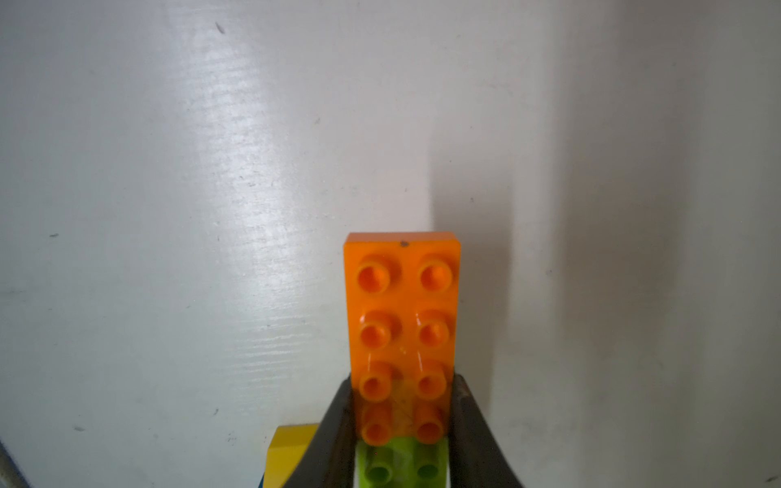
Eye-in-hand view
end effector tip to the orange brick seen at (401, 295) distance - 3.9 cm.
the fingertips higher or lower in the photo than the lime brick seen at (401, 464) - Higher.
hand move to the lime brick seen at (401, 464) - 0.2 cm right / 1.7 cm down / 1.1 cm back.
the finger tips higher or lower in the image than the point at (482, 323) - Lower.
